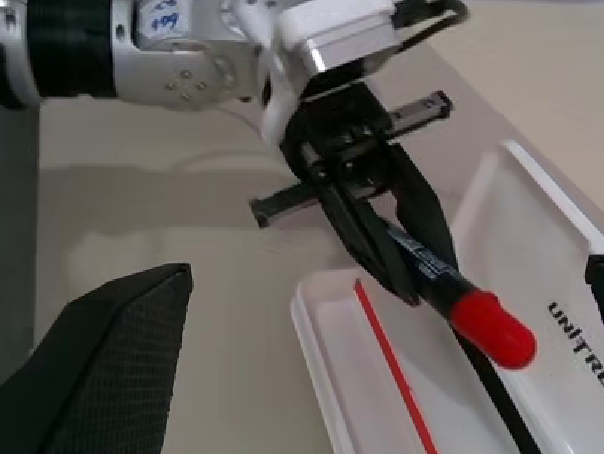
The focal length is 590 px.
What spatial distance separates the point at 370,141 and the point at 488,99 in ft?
1.048

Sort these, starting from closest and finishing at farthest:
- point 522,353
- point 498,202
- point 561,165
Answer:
1. point 522,353
2. point 498,202
3. point 561,165

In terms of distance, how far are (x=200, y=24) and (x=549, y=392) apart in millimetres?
243

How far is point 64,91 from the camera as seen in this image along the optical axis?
0.326 metres

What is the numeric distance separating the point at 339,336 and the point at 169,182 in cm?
16.1

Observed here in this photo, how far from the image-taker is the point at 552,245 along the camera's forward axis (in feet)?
0.841

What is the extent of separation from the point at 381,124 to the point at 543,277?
0.104 metres

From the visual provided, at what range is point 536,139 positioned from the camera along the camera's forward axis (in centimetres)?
51.2

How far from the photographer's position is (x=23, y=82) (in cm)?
31.3

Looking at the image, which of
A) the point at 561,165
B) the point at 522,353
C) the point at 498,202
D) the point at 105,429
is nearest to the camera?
the point at 105,429

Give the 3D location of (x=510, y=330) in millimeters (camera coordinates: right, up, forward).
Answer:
(81, -40, 225)

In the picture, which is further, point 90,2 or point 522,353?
point 90,2

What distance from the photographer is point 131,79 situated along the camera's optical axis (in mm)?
316

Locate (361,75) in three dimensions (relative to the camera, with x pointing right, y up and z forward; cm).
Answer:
(2.8, 7.0, 27.3)

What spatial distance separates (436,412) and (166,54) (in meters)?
0.222

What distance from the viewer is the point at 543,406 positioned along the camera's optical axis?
0.879 ft

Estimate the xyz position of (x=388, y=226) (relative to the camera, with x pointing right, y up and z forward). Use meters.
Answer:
(0.041, 0.000, 0.275)

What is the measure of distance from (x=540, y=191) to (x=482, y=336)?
0.251 ft

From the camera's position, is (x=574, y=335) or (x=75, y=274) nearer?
(x=574, y=335)

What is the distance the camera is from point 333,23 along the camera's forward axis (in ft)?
0.769

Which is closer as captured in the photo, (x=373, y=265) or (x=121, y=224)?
(x=373, y=265)

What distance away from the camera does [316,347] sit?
28.9 centimetres

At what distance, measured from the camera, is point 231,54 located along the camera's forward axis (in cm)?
30.1
